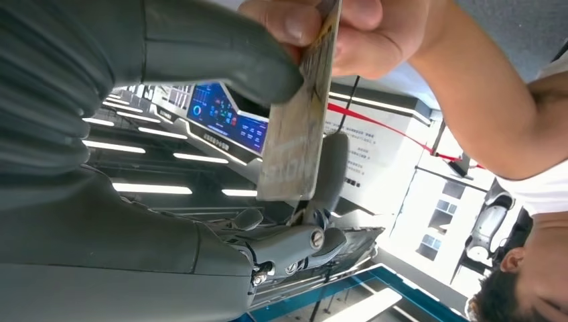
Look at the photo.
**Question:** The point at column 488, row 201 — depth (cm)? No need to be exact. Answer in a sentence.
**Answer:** Seen from the camera, the point at column 488, row 201 lies at a depth of 141 centimeters.

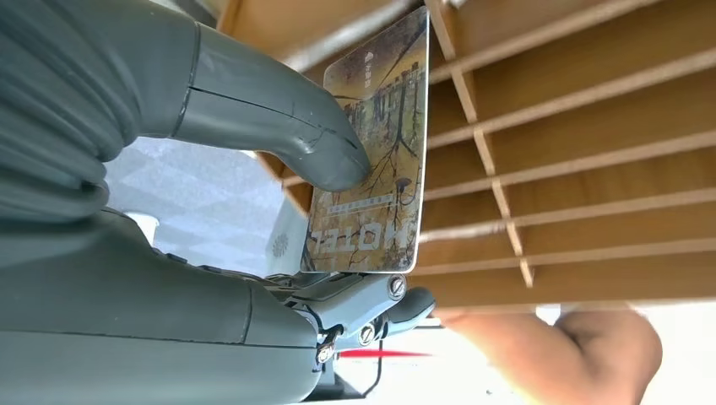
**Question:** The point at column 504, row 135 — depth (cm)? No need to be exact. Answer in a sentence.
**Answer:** Seen from the camera, the point at column 504, row 135 lies at a depth of 15 centimeters.

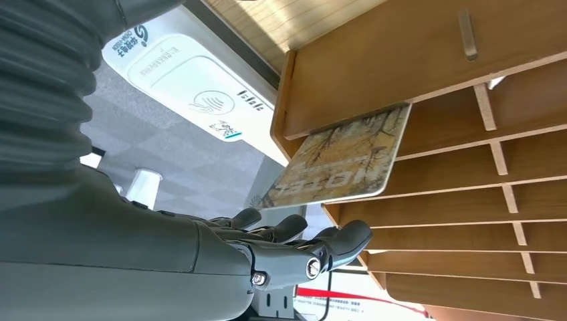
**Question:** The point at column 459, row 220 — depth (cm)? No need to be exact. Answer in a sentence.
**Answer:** Seen from the camera, the point at column 459, row 220 lies at a depth of 15 centimeters.

